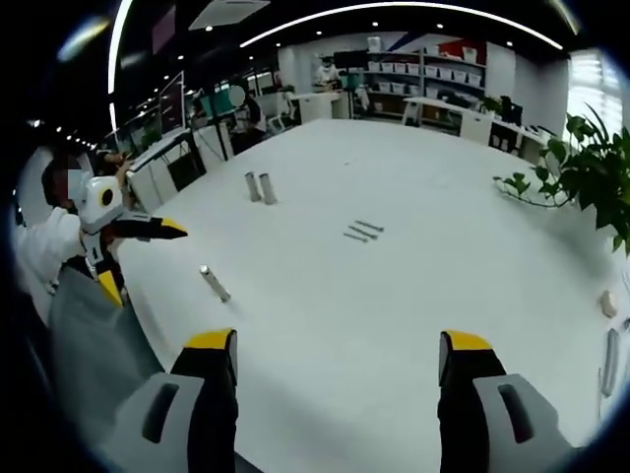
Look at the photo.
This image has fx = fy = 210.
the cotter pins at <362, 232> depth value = 33.3 cm
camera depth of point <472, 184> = 42.9 cm
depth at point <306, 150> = 65.0 cm
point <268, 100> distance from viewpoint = 252.9 cm
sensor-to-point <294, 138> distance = 78.7 cm
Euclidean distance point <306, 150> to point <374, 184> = 32.4 cm
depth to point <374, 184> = 44.2 cm
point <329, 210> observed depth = 38.6 cm
